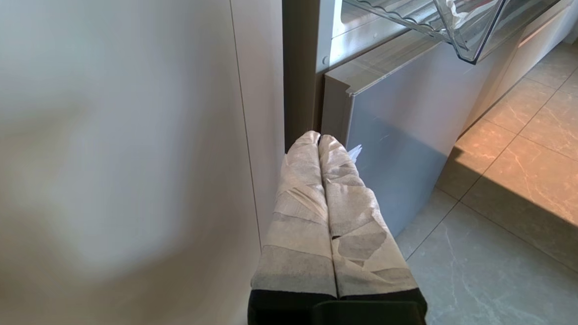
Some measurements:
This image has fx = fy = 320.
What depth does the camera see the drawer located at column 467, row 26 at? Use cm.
36.7 centimetres
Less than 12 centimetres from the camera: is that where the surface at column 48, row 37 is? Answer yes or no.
no
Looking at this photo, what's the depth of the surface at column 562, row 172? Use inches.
54.2 inches
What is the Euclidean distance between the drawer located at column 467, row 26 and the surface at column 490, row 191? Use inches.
45.3 inches
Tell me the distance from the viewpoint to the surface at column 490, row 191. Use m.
1.305 metres
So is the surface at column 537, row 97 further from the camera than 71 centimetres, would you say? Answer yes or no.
yes
